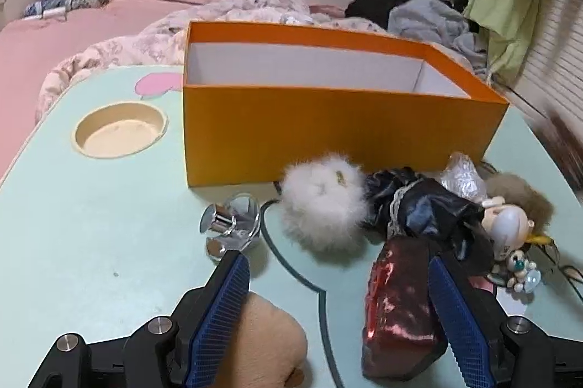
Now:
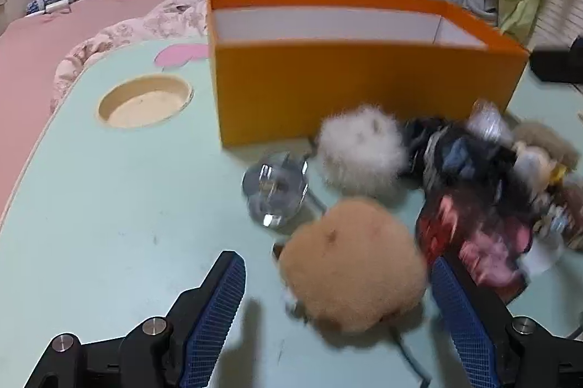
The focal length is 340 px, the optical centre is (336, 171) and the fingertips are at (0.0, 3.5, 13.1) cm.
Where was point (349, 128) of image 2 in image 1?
[312, 178]
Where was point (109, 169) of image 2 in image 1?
[78, 197]
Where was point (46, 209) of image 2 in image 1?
[16, 229]
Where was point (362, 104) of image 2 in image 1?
[329, 154]
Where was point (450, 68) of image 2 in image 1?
[427, 116]
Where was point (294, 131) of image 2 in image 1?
[261, 176]
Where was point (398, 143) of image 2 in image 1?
[362, 196]
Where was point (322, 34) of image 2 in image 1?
[301, 74]
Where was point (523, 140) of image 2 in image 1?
[494, 195]
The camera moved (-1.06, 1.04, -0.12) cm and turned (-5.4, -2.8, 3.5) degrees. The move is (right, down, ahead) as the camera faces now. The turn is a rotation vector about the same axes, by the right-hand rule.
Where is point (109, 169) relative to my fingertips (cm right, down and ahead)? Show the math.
In image 1: (78, 197)
Lens distortion: too large to triangulate
Depth by eye ≈ 16.9 cm
Right of the camera ≈ -13.4 cm
Down from the camera ≈ -0.1 cm
Offset = (right, down, depth) - fingertips = (-13.4, -0.1, 16.9) - (0.0, 3.5, 13.1) = (-13.4, -3.6, 3.8) cm
Between the fingers? no
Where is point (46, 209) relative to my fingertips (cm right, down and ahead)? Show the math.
In image 1: (16, 229)
Lens distortion: too large to triangulate
Depth by eye ≈ 13.7 cm
Right of the camera ≈ -16.2 cm
Down from the camera ≈ 2.1 cm
Offset = (right, down, depth) - fingertips = (-16.2, 2.1, 13.7) - (0.0, 3.5, 13.1) = (-16.2, -1.4, 0.6) cm
Between the fingers? no
